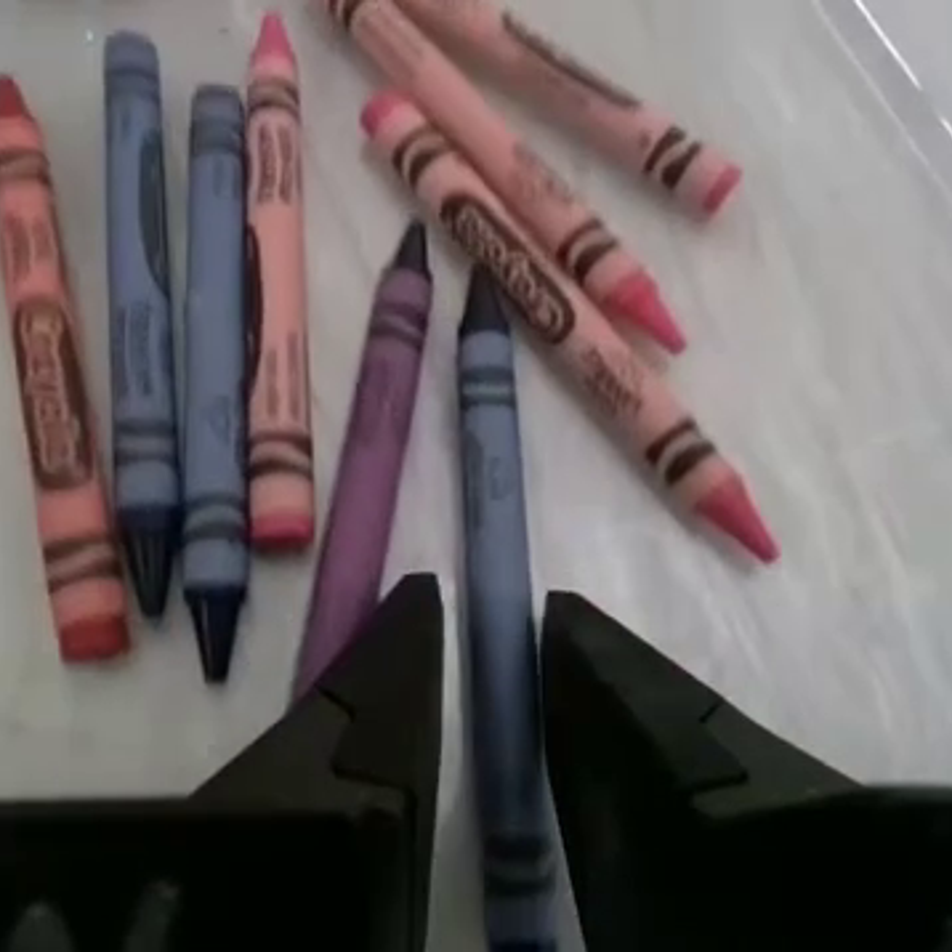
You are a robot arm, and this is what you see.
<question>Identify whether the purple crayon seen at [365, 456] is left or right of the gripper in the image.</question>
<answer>left</answer>
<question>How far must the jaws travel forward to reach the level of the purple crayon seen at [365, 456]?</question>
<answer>approximately 1.2 cm</answer>
